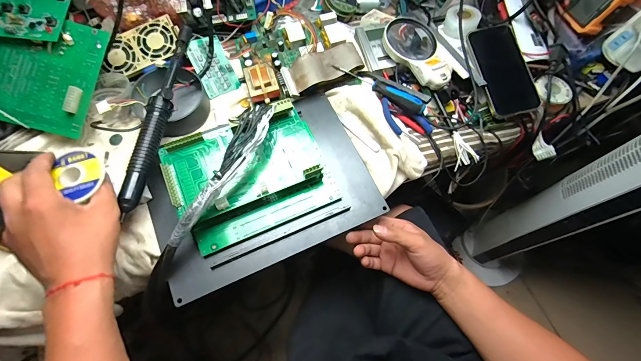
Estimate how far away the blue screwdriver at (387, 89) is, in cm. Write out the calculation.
Opposite edges: (331, 66), (426, 106)
Real size across the line of sight ≈ 16.9 cm
Size in pixels = √((426 - 331)² + (106 - 66)²) = 103 px
Focal length ≈ 300 px
Distance from the camera = focal length · real size / size in pixels = 300 · 16.9 / 103 = 49.2 cm
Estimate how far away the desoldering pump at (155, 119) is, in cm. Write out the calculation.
Opposite edges: (190, 26), (121, 215)
Real size across the line of sight ≈ 28.3 cm
Size in pixels = √((190 - 121)² + (215 - 26)²) = 201 px
Distance from the camera = focal length · real size / size in pixels = 300 · 28.3 / 201 = 42.2 cm
